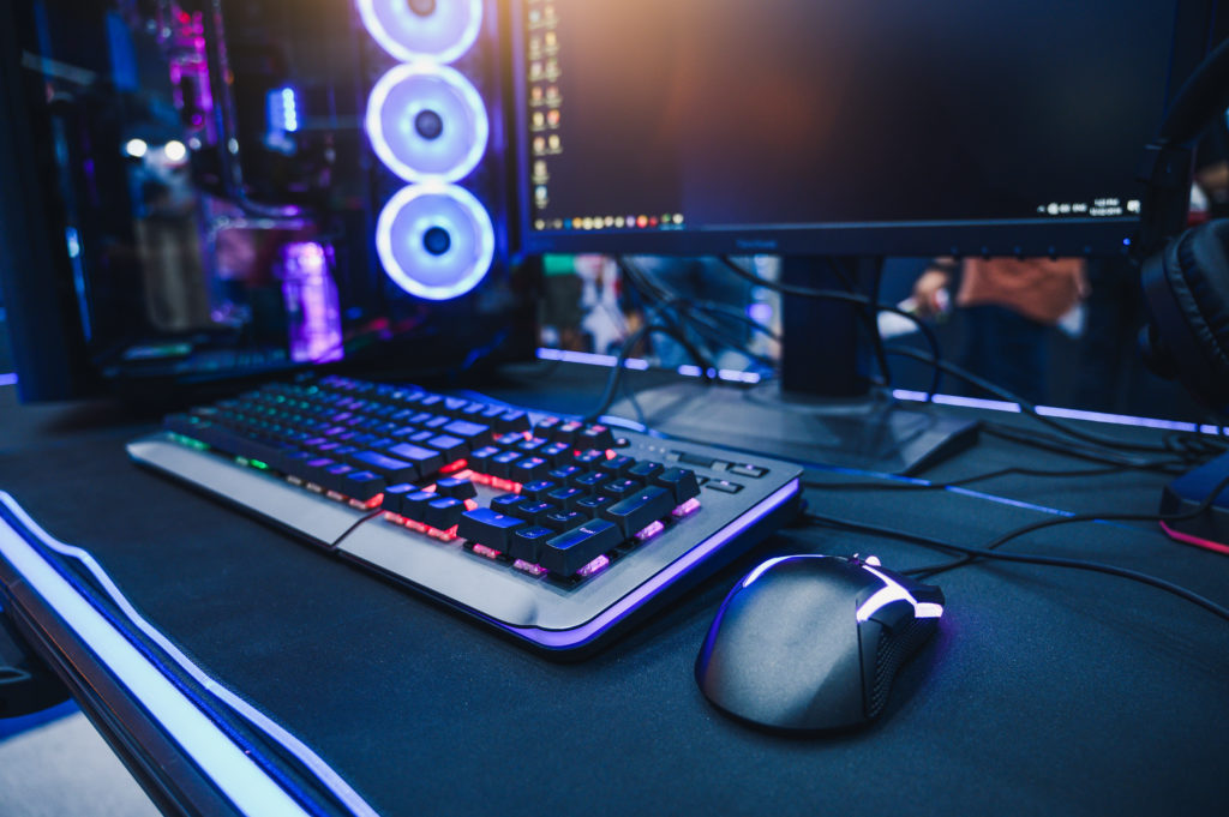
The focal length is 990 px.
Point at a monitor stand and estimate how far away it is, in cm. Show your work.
Location: (815, 392)
Endpoints: (616, 404), (975, 424)
Span in the image = √((975 - 616)² + (424 - 404)²) = 360 px
True span ≈ 27.6 cm
Distance = focal length · true span / span in the image = 990 · 27.6 / 360 = 75.9 cm
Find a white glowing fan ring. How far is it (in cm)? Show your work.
Location: (408, 138)
Endpoints: (376, 85), (479, 161)
Span in the image = √((479 - 376)² + (161 - 85)²) = 128 px
True span ≈ 11.8 cm
Distance = focal length · true span / span in the image = 990 · 11.8 / 128 = 91.3 cm
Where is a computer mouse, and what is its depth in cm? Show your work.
Location: (814, 642)
Endpoints: (696, 680), (941, 600)
Span in the image = √((941 - 696)² + (680 - 600)²) = 258 px
True span ≈ 10.4 cm
Distance = focal length · true span / span in the image = 990 · 10.4 / 258 = 39.9 cm
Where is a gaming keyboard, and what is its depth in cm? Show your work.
Location: (481, 499)
Endpoints: (129, 445), (781, 523)
Span in the image = √((781 - 129)² + (523 - 445)²) = 657 px
True span ≈ 34.6 cm
Distance = focal length · true span / span in the image = 990 · 34.6 / 657 = 52.1 cm
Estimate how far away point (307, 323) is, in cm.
96.1
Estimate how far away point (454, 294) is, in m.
0.960
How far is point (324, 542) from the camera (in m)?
0.521
